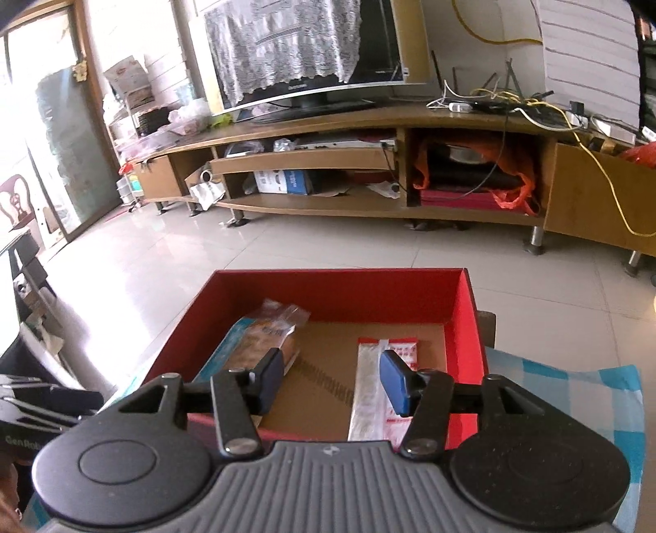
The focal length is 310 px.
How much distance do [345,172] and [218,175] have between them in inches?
21.49

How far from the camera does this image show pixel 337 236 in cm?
101.2

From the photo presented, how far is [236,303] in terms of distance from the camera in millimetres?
372

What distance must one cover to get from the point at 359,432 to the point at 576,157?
0.73 metres

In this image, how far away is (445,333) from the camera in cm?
30.7

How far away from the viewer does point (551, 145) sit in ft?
1.80

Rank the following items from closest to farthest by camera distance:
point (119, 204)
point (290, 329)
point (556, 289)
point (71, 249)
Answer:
point (290, 329) → point (556, 289) → point (71, 249) → point (119, 204)

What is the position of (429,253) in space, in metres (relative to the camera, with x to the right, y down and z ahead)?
(0.290, -0.093, 0.859)

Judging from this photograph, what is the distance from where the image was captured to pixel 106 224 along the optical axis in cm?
186.8

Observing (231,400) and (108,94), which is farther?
(108,94)

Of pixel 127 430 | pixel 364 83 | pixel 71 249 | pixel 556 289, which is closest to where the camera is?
pixel 127 430

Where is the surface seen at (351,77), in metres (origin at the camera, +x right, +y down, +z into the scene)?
(0.066, -0.666, 0.816)

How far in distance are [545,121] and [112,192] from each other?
2941mm

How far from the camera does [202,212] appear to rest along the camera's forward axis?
4.795 feet

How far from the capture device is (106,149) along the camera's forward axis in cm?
192.9

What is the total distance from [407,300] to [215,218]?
1247mm

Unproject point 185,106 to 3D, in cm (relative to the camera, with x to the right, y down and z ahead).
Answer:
(-71.1, -87.3, 118.4)

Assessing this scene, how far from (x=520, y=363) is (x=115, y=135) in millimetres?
2542

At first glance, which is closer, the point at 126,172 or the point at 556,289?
the point at 556,289

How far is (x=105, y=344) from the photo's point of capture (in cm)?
82.8

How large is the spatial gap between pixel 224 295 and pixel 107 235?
1950mm

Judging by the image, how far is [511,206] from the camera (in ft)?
2.16

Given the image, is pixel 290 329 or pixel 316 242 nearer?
pixel 290 329
